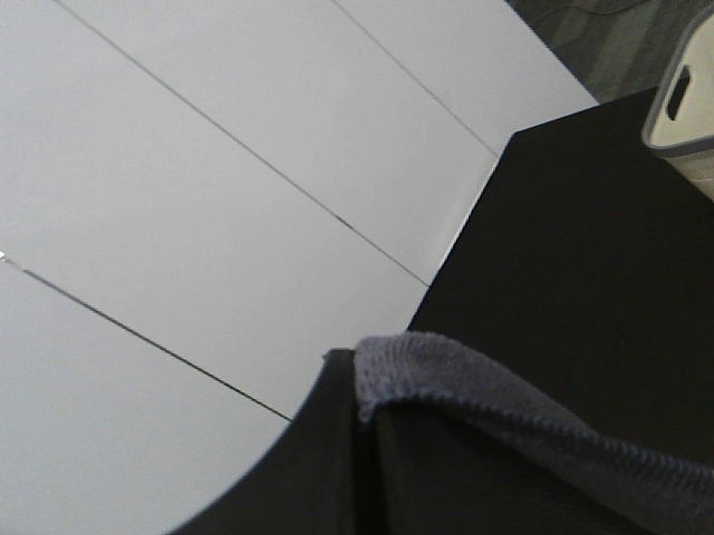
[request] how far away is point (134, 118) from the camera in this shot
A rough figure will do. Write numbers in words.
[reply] One thousand thirty-five millimetres.
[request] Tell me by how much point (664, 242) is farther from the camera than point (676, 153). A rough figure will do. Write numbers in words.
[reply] One hundred twenty-nine millimetres.
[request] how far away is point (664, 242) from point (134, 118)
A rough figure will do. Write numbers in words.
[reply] Nine hundred fifteen millimetres.
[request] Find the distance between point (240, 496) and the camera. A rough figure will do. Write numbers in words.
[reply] Sixty-seven millimetres.
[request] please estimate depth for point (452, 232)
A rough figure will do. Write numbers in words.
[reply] One thousand four hundred five millimetres.
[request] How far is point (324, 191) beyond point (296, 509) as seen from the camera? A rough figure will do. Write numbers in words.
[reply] One thousand one hundred sixty-four millimetres.
